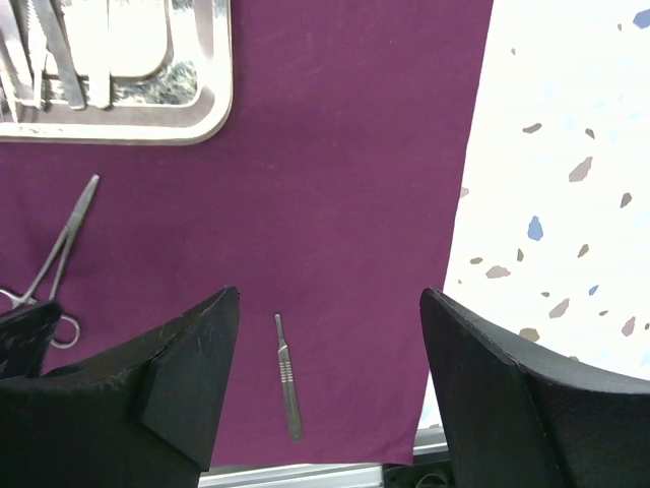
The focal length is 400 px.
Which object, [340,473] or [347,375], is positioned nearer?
[347,375]

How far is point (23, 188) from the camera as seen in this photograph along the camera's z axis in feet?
0.86

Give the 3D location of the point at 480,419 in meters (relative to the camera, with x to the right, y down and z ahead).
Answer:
(0.034, 0.038, 0.090)

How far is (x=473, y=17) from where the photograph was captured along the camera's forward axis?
0.819 feet

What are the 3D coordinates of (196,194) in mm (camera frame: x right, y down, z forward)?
(-94, -38, 274)

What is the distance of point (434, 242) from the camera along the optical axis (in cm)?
30.5

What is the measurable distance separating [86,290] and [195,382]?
240 millimetres

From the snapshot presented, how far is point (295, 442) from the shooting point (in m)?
0.36

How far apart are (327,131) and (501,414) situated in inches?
8.72

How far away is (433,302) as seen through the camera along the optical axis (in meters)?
0.13

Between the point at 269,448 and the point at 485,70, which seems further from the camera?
the point at 269,448

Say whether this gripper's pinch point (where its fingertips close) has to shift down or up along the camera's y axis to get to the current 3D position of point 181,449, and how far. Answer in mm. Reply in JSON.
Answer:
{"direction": "down", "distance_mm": 29}

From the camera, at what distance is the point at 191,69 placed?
244mm

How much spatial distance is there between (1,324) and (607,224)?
0.40 metres

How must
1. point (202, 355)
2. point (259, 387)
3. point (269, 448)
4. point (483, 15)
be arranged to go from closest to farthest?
point (202, 355)
point (483, 15)
point (259, 387)
point (269, 448)

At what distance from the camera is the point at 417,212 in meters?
0.29

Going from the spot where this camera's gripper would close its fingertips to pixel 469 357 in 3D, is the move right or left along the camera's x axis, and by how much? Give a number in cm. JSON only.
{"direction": "right", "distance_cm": 3.5}

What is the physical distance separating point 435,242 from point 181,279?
192 mm

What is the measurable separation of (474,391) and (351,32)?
22.9 cm

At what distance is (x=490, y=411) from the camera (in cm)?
8.5

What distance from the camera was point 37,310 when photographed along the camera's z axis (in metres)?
0.21

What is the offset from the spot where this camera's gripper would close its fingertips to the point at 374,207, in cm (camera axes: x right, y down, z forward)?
(3.1, -4.9, 14.0)

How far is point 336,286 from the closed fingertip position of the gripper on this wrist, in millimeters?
161

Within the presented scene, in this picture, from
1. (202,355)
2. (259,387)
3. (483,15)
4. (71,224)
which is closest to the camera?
(202,355)

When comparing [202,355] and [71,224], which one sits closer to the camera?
[202,355]

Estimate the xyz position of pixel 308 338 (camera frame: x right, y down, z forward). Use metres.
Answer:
(-0.020, 0.071, 0.325)

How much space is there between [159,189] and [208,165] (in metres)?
0.04
